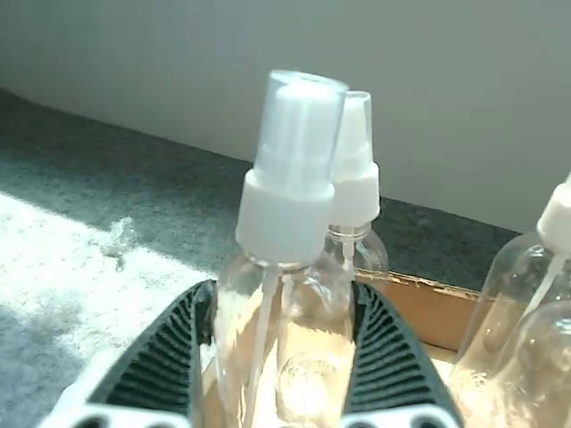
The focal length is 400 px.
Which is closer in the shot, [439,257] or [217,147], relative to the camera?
[439,257]

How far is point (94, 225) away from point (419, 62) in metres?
0.274

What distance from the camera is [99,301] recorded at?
0.246 meters

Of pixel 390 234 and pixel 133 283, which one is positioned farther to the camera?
pixel 390 234

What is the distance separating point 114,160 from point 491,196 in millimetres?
350

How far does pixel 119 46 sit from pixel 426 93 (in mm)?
297

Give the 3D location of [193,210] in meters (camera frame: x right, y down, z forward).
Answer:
(-0.086, -0.003, 0.336)

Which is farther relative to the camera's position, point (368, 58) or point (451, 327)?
point (368, 58)

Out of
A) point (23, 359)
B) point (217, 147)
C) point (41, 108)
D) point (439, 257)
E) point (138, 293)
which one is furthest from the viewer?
point (41, 108)

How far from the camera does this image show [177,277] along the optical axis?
0.267 meters

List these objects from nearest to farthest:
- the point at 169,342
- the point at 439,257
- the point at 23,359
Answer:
the point at 169,342, the point at 23,359, the point at 439,257

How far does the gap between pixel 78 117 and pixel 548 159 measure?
499mm

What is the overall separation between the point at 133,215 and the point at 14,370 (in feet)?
0.480

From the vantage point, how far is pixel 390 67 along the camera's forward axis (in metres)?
0.307

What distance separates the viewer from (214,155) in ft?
1.399

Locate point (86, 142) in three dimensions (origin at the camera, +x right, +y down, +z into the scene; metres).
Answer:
(-0.227, -0.078, 0.437)

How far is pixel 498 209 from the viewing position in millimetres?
327

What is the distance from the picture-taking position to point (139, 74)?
0.404 metres

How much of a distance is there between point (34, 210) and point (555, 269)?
0.351m

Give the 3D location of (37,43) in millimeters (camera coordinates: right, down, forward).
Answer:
(-283, -188, 440)

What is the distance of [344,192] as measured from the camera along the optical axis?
0.427 feet

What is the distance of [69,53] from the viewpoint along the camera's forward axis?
0.429 meters

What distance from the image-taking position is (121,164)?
1.306 ft
